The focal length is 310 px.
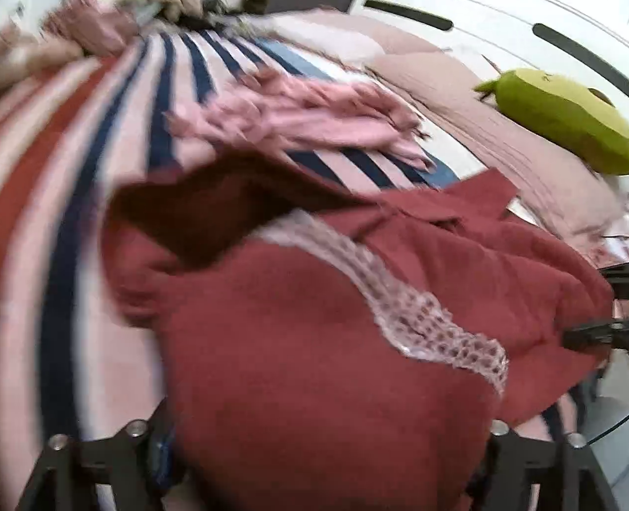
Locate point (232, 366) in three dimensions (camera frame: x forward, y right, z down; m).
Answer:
(0.080, -0.023, 0.031)

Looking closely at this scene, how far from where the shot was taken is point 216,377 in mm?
78

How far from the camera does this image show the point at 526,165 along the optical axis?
38.3cm

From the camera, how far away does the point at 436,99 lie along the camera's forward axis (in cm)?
52.7

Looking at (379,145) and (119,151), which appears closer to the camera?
(119,151)

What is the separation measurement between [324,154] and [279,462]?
294mm

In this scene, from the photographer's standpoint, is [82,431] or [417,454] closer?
[417,454]

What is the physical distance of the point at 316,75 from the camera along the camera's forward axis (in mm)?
593

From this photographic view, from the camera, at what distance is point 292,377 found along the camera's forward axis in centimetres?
7.7

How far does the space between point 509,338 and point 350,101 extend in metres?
0.298

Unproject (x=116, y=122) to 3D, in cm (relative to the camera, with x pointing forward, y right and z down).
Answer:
(28.7, -23.9, -16.9)

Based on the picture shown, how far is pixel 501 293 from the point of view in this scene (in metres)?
0.156

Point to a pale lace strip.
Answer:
(398, 298)

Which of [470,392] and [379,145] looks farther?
[379,145]

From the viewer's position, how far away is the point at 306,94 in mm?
306

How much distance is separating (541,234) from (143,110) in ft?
1.507

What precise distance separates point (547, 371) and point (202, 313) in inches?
8.28

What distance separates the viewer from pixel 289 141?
0.297 m
